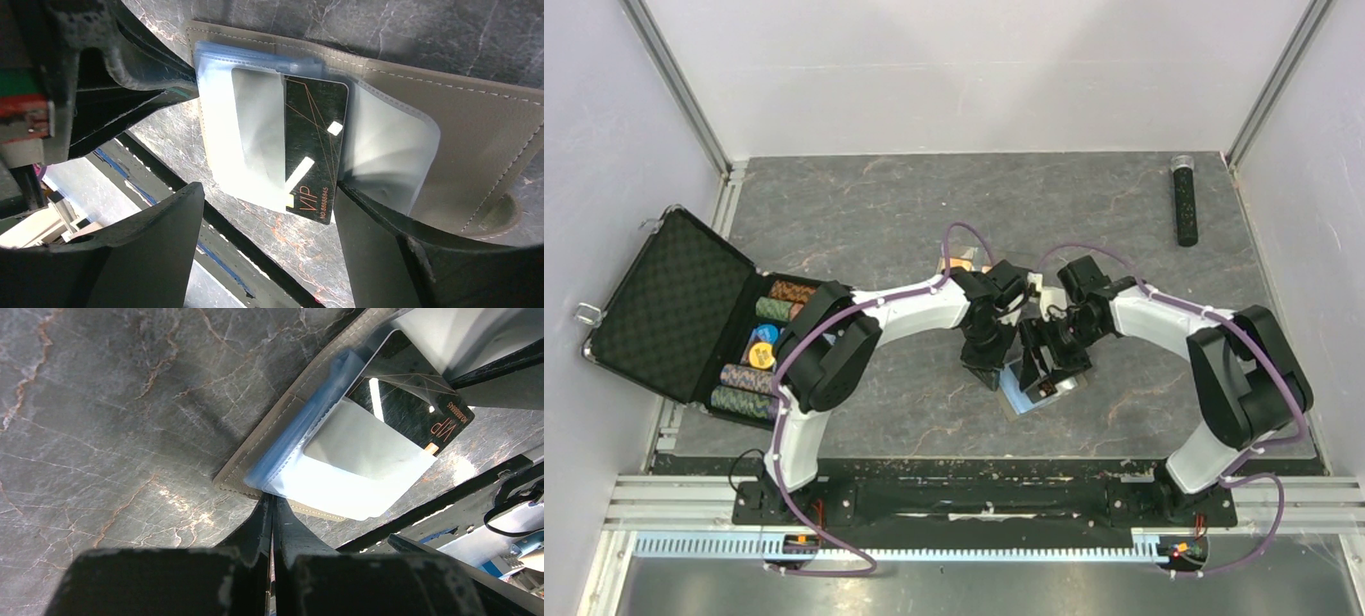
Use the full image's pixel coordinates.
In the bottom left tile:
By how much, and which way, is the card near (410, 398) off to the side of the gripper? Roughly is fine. 0.06 m to the right
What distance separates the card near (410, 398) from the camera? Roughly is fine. ~0.12 m
